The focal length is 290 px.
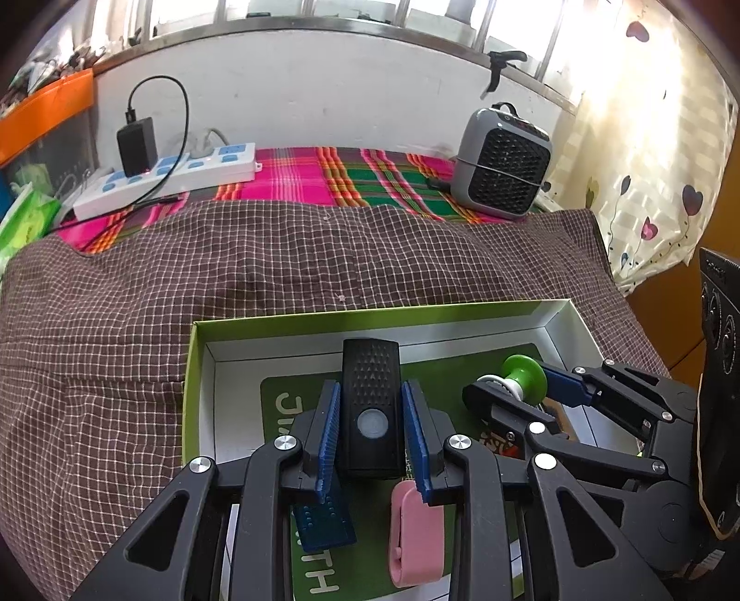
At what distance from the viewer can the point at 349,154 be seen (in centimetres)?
36.8

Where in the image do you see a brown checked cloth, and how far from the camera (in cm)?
(278, 259), 18.6 cm

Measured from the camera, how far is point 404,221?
0.716ft

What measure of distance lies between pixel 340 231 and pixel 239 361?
0.392 feet

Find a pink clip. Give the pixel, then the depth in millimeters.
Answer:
[414, 536], 83 millimeters

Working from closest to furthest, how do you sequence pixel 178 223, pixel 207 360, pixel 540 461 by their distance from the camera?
pixel 540 461
pixel 207 360
pixel 178 223

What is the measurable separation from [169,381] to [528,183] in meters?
0.389

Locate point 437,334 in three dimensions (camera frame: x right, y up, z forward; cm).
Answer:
(3.9, -1.2, 16.1)

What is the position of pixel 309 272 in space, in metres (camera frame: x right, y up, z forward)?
(-0.040, 0.028, 0.187)

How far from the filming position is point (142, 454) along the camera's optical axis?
0.098m

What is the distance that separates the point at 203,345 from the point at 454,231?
207 millimetres

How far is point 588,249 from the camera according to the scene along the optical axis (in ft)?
1.026

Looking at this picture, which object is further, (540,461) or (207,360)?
(207,360)

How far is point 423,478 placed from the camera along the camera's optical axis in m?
0.069

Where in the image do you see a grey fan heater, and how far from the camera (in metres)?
(502, 164), 0.265 metres

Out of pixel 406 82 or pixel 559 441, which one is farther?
pixel 406 82

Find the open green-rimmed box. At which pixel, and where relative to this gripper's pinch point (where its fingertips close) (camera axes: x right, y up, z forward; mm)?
(370,315), offset (1, 34, 2)

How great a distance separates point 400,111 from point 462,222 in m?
0.247

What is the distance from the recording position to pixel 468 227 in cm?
27.0

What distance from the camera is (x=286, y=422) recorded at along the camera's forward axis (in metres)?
0.124

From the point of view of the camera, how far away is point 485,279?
0.212 m

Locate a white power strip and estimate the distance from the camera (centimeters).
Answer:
[208, 174], 24.9 centimeters

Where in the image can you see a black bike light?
[371, 407]
